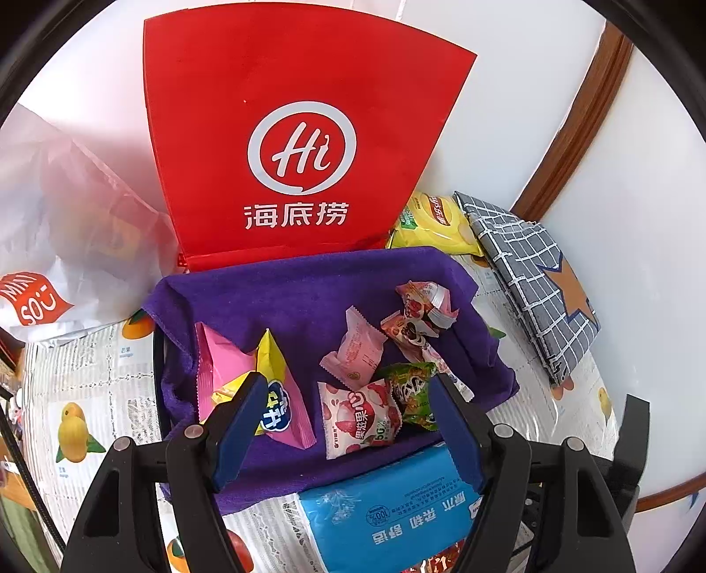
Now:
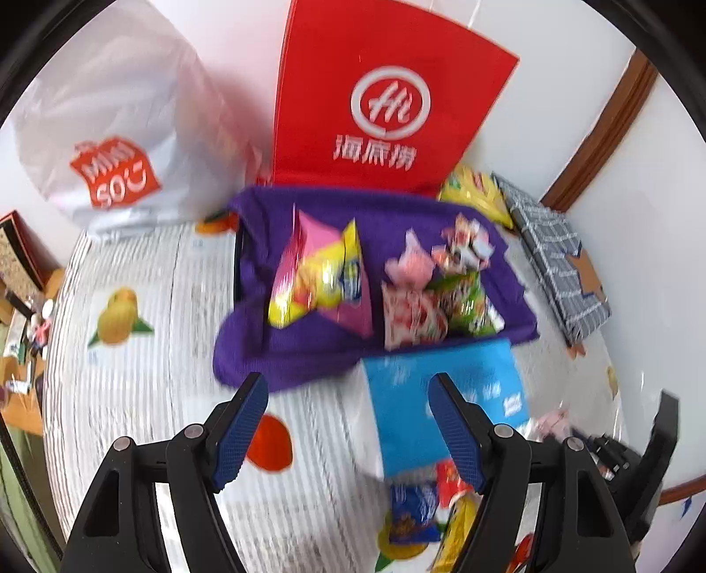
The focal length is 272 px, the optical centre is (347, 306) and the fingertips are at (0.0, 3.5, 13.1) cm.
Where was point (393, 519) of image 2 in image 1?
out of view
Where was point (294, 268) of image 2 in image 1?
[210, 395]
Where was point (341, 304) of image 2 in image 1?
[267, 432]
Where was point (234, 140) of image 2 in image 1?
[135, 228]
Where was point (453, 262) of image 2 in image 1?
[408, 335]
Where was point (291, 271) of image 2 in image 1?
[209, 397]
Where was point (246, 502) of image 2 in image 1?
out of view
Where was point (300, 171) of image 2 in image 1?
[214, 253]
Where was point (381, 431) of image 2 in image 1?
[329, 565]
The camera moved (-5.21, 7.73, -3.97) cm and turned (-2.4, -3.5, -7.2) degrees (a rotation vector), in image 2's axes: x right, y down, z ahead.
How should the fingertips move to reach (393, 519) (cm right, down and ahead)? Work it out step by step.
Same point in image 1: out of view, so can't triangulate
Depth by eye ≈ 17.4 cm
Right of the camera ≈ 3.8 cm
Down from the camera ≈ 17.9 cm
Offset = (right, down, depth) - fingertips = (3.8, 17.9, 17.4) - (0.0, 3.5, 13.1) = (3.8, 14.4, 4.3) cm
Is that point where the fingertips would close? no
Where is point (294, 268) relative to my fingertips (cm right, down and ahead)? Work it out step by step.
Same point in image 1: (210, 395)
Lens distortion: too large to triangulate
Depth by eye ≈ 22.0 cm
Right of the camera = (x - centre x) · depth / focal length = (294 - 347) · 22.0 / 272 = -4.3 cm
Down from the camera = (y - centre y) · depth / focal length = (268 - 306) · 22.0 / 272 = -3.1 cm
Offset = (right, down, depth) - fingertips = (-4.3, -3.1, 22.0) - (0.0, 3.5, 13.1) = (-4.3, -6.6, 8.9) cm
Is that point where the fingertips would close? no
